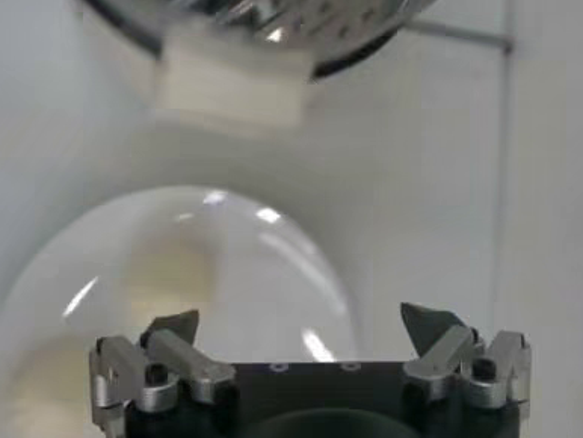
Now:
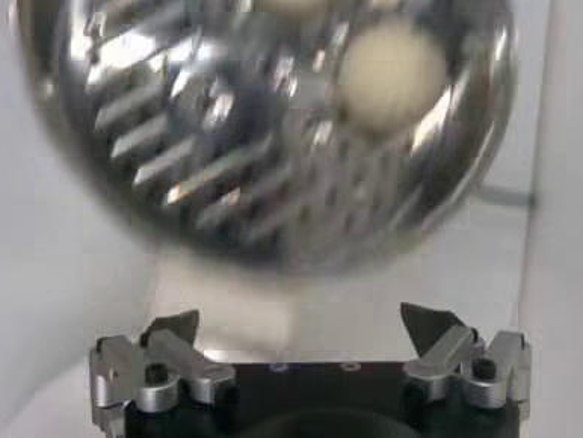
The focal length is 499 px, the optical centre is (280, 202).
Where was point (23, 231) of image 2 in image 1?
[6, 96]
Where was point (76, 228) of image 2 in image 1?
[61, 91]
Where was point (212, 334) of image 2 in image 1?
[225, 116]
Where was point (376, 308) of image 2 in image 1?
[368, 157]
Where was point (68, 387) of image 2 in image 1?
[73, 242]
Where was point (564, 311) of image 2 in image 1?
[545, 140]
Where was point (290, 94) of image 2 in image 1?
out of view
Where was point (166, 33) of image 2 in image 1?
out of view
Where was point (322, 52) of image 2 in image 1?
out of view
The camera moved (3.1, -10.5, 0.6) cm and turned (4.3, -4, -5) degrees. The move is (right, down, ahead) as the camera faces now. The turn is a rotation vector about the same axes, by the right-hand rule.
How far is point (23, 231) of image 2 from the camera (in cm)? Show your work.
Same point in image 1: (6, 96)
Lens distortion: small
With the camera's turn undone = (6, 96) rotated by (-4.3, 4, 5) degrees = (61, 117)
Shift in y = 117 - 231 = -114 px
Pixels from centre = 117 - 202 = -85 px
Depth = (focal length * move down - pixels from centre * move ahead) / shift = (499 * (-10.5) - (-85) * 0.6) / (-114) = (-5239.5 - (-51)) / (-114) = -5188.5 / (-114) = 45.5 cm
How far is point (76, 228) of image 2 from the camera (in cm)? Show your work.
Same point in image 1: (61, 91)
Lens distortion: small
With the camera's turn undone = (61, 91) rotated by (-4.3, 4, 5) degrees = (113, 116)
Shift in y = 116 - 228 = -112 px
Pixels from centre = 116 - 202 = -86 px
Depth = (focal length * move down - pixels from centre * move ahead) / shift = (499 * (-10.5) - (-86) * 0.6) / (-112) = (-5239.5 - (-51.6)) / (-112) = -5187.9 / (-112) = 46.3 cm
